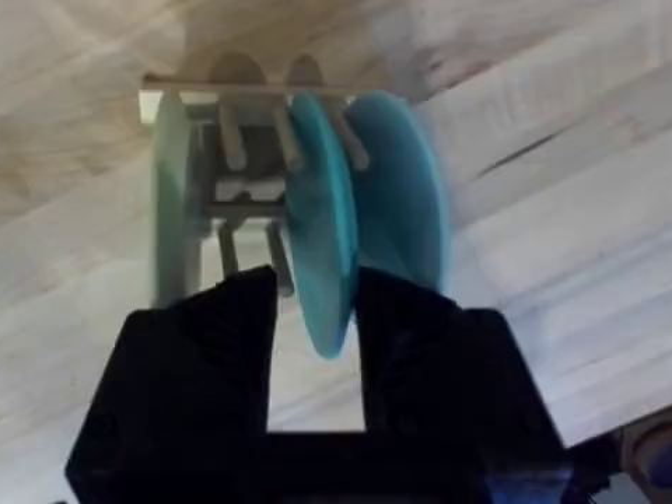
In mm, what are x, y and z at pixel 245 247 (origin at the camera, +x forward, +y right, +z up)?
(285, -51, 3)

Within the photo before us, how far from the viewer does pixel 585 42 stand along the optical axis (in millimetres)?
271

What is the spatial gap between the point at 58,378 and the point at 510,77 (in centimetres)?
32.6

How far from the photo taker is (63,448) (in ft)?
1.190

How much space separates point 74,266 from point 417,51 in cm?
21.7

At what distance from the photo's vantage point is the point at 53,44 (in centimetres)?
21.6

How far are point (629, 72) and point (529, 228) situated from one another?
10.4 centimetres

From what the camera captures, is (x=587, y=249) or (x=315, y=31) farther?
(x=587, y=249)

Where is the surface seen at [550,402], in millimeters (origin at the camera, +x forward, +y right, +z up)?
(458, 187, -131)

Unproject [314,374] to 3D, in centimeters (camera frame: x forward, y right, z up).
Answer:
(37.4, -1.6, -8.9)

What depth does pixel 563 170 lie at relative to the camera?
1.034 ft

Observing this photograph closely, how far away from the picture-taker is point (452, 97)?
0.272 m

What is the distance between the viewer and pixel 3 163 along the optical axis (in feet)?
0.787

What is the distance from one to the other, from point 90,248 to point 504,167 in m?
0.241

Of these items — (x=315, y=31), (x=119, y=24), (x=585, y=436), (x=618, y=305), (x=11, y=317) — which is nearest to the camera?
(x=119, y=24)

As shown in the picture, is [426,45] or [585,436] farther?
[585,436]

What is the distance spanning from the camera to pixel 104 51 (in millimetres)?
222

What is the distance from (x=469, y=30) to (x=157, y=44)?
5.88 inches

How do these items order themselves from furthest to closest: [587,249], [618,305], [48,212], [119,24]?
[618,305], [587,249], [48,212], [119,24]

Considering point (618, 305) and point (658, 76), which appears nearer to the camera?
point (658, 76)

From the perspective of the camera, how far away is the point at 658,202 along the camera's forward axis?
347mm

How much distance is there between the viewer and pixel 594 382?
45.4 centimetres

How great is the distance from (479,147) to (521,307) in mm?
141
